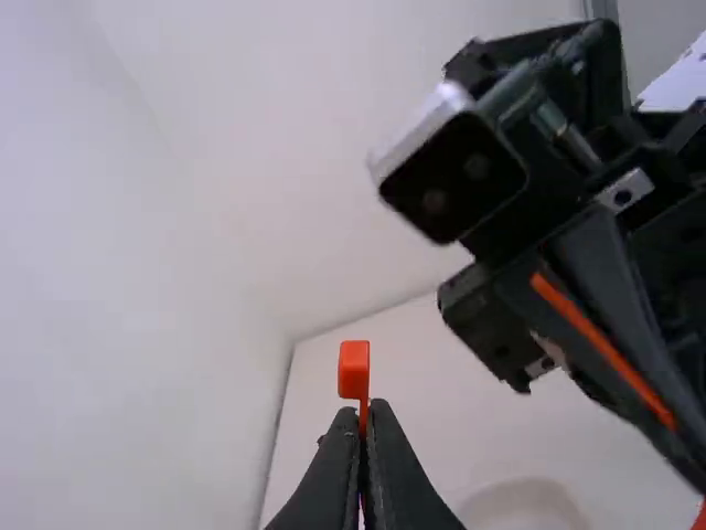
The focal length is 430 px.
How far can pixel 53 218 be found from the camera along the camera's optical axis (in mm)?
488

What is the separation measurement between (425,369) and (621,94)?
0.59 metres

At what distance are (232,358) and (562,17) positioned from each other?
82.3 centimetres

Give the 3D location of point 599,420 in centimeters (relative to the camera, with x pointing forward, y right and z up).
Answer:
(52.9, 29.4, -18.7)

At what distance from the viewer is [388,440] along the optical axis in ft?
0.24

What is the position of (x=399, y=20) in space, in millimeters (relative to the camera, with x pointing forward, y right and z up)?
(743, 65, 432)

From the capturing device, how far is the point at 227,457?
614mm

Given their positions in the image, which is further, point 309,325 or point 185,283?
point 309,325

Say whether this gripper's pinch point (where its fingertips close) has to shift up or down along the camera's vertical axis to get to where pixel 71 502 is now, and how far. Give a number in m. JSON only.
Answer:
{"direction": "down", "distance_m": 0.173}

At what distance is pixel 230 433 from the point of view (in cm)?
64.4

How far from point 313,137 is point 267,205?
16.8 centimetres

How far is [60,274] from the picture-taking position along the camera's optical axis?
0.47 metres

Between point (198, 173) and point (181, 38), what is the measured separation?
24.0 centimetres

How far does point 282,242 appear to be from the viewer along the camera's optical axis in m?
0.91

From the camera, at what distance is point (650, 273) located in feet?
0.50

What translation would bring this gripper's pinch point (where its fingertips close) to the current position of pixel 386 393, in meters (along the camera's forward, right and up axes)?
(0.639, 0.041, -0.177)

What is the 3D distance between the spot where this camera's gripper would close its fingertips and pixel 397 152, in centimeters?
8.6

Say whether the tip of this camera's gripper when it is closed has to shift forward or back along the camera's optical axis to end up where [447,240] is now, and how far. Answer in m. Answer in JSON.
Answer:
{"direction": "forward", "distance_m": 0.062}

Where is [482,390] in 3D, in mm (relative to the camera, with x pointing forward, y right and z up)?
(653, 182, -184)

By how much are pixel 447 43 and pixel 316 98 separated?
254 millimetres

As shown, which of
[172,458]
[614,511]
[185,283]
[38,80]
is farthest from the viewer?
[185,283]

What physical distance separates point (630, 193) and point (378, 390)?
0.64 metres

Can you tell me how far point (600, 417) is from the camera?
0.53 metres

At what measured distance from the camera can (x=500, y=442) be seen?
0.56 m

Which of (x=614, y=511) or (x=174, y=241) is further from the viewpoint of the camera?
(x=174, y=241)

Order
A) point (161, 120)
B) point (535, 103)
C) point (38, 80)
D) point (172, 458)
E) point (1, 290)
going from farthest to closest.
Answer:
point (161, 120)
point (38, 80)
point (172, 458)
point (1, 290)
point (535, 103)

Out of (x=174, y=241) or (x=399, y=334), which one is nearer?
(x=174, y=241)
